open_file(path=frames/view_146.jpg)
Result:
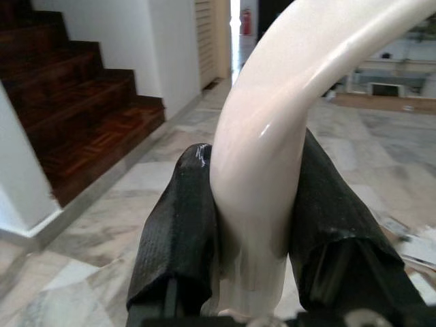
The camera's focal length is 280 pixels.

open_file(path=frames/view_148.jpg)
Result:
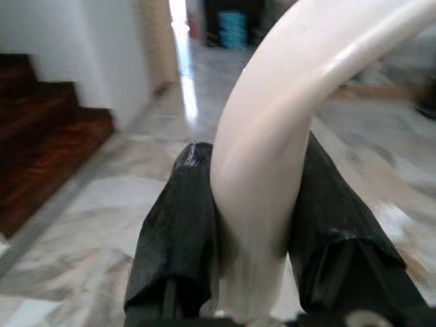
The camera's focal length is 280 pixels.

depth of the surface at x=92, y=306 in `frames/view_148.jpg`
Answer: approx. 0.859 metres
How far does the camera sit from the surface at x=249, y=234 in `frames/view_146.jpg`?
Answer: approx. 0.066 metres
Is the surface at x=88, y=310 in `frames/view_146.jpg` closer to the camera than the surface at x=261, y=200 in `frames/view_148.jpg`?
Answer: no
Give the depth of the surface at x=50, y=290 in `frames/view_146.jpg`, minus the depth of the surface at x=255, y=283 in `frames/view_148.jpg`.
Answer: 0.831 metres
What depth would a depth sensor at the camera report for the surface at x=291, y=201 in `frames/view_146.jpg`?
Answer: approx. 0.063 metres
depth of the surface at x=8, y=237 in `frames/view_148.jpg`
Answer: approx. 0.958 metres
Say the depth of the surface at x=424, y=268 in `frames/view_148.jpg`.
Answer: approx. 0.865 metres
